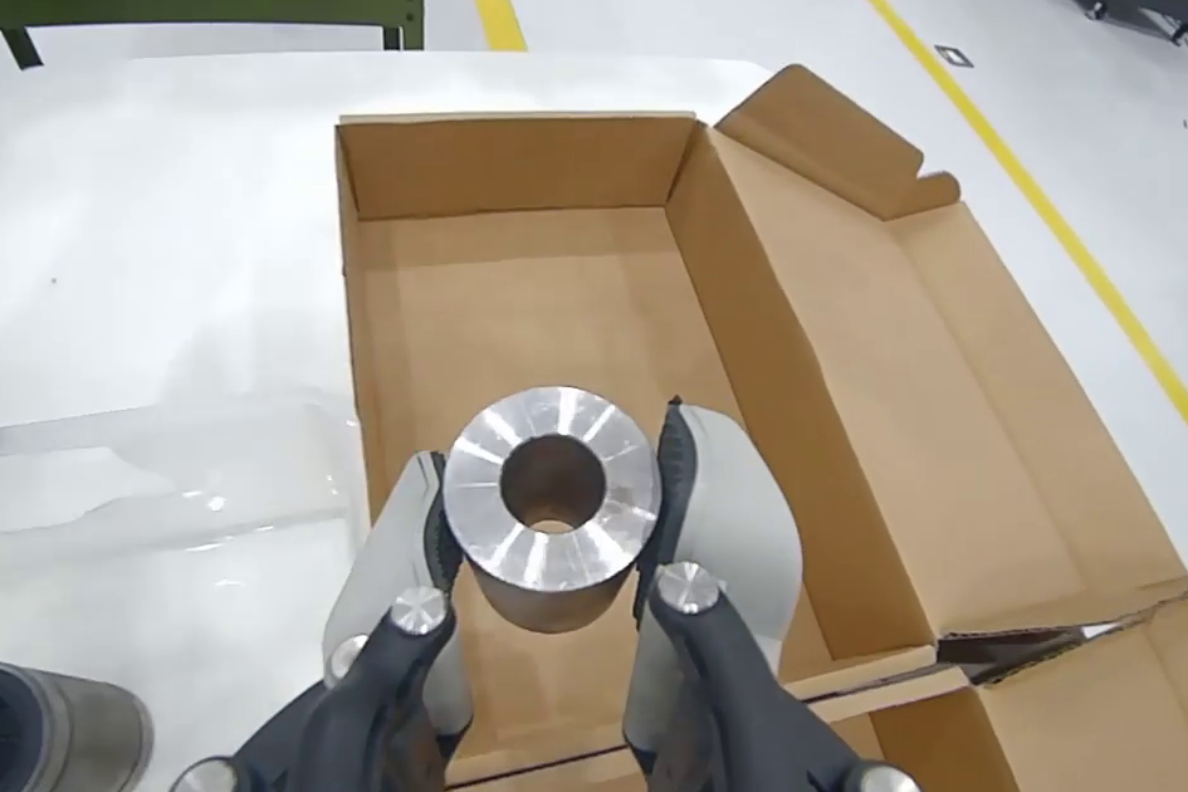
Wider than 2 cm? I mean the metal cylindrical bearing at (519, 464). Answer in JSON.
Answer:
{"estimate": true}
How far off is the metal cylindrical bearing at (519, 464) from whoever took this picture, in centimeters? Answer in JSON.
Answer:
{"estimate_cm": 11.5}
